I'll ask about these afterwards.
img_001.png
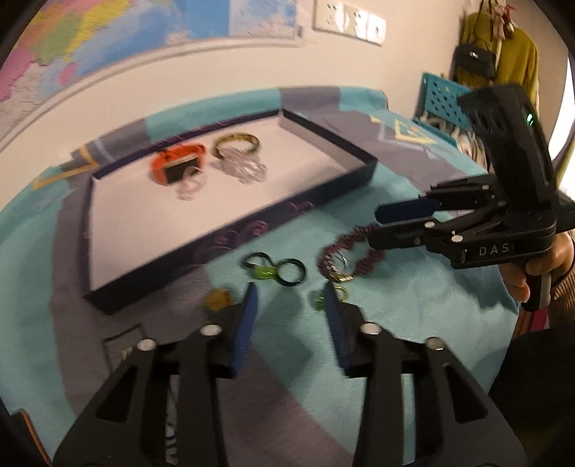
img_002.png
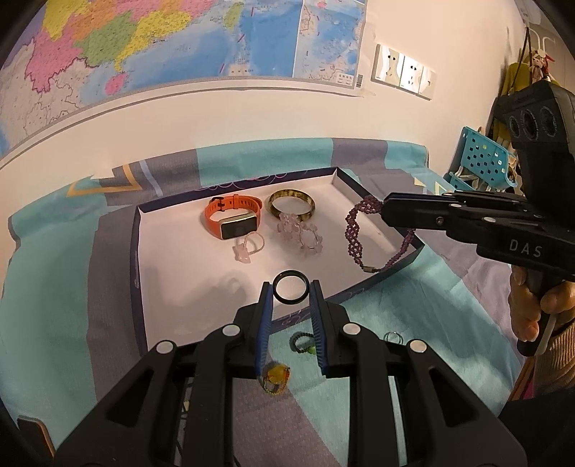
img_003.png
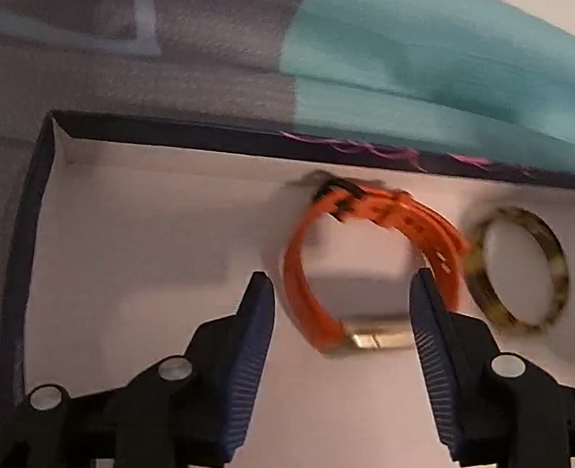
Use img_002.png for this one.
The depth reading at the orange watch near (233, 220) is 225 millimeters.
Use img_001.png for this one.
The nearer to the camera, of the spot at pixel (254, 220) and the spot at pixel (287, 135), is the spot at pixel (254, 220).
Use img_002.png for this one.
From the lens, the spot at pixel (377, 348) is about 65 millimeters away.
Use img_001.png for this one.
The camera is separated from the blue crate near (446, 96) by 563 millimeters.
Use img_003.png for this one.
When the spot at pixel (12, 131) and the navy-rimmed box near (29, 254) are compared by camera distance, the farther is the spot at pixel (12, 131).
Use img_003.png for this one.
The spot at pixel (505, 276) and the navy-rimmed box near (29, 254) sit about 188 millimeters from each other.
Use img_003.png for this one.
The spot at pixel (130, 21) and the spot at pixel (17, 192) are 104 millimeters apart.
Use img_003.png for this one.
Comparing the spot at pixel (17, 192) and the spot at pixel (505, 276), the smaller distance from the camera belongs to the spot at pixel (17, 192).
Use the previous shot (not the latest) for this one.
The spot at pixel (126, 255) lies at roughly 197 millimeters from the camera.
